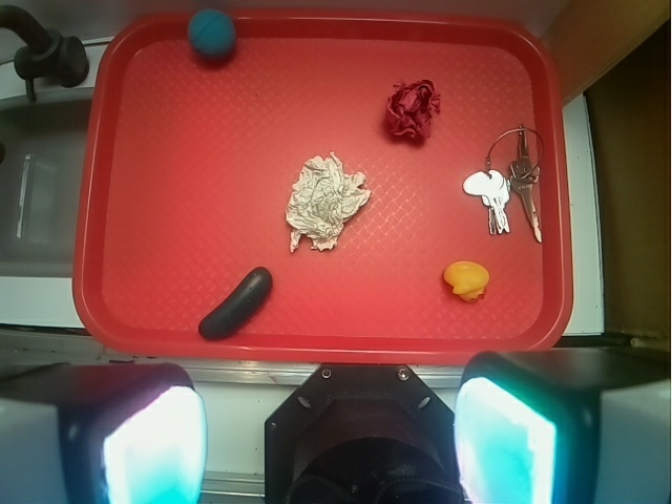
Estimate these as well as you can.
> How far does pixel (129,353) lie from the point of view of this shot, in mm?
I'd say 288 mm.
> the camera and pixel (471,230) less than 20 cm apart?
No
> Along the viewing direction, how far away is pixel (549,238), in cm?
I'd estimate 29.5 cm.
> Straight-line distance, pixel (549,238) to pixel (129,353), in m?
Around 0.377 m, point to point.
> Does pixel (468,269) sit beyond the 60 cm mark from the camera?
No
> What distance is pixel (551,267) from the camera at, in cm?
29.2 cm from the camera.
